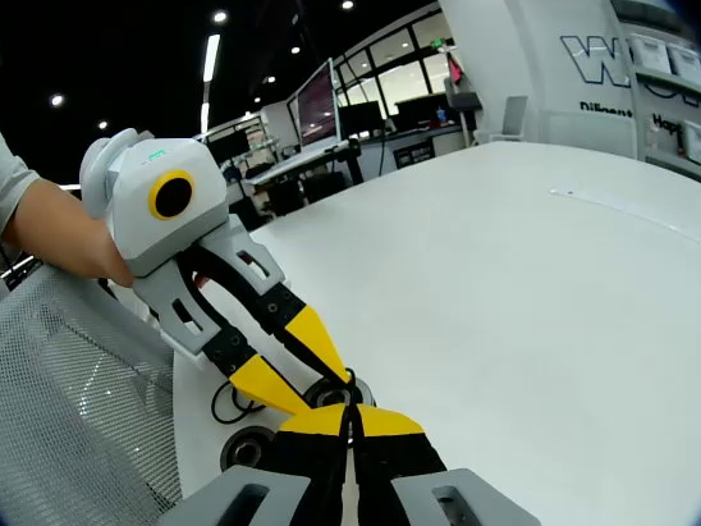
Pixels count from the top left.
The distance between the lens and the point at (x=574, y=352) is 12.3 centimetres.
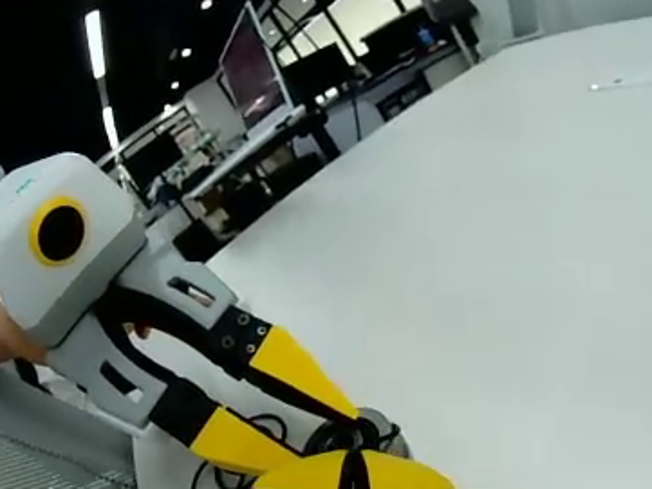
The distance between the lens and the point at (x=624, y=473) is 7.4 centimetres.
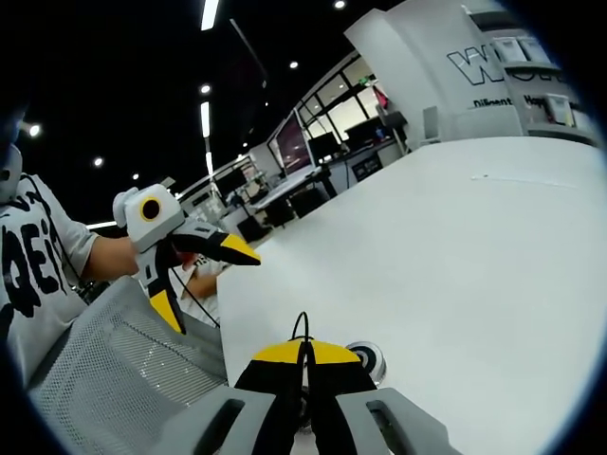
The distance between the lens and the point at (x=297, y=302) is 26.8 centimetres.
